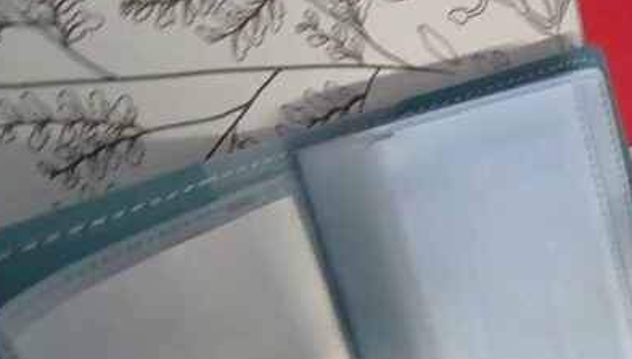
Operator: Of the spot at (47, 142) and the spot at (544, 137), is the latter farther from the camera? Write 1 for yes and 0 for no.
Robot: 1
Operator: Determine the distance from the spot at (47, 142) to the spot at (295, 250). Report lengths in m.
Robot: about 0.041 metres
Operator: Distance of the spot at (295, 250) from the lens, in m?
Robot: about 0.123 metres
